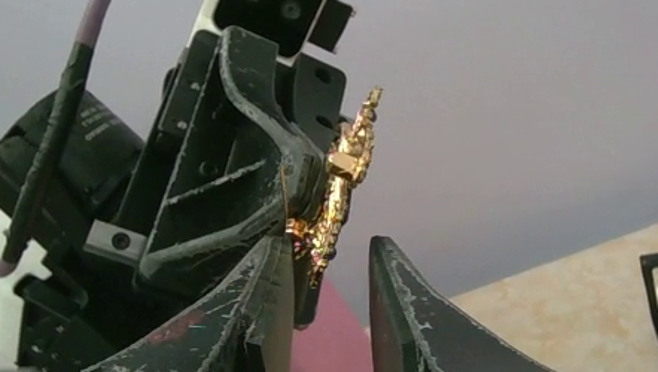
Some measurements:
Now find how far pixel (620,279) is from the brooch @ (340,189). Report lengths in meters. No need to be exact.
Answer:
Around 0.56 meters.
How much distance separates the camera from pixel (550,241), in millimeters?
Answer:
I'd say 741 millimeters.
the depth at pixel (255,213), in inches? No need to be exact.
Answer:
It's 6 inches away.
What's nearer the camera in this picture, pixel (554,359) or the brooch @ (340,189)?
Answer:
the brooch @ (340,189)
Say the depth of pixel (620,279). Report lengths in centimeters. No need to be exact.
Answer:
I'd estimate 61 centimeters.
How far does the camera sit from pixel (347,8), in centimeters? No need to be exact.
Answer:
Around 28 centimeters.
